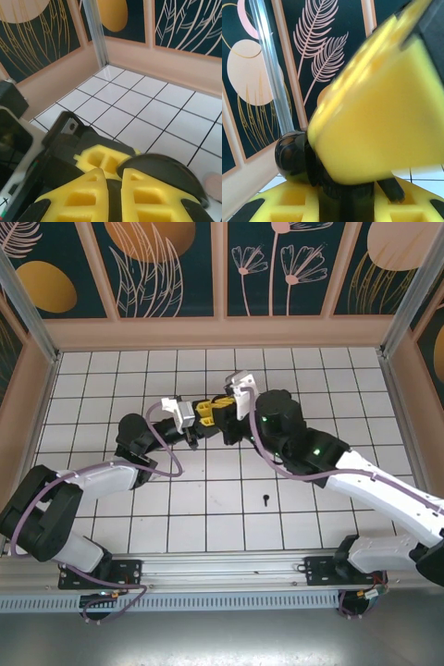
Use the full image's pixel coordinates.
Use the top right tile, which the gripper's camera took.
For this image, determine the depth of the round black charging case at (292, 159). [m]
0.072 metres

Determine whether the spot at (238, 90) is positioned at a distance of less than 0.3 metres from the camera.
no

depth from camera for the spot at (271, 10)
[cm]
74.6 centimetres

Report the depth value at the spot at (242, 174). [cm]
62.6 centimetres

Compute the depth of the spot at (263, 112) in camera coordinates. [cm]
74.7 centimetres

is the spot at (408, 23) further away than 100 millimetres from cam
no

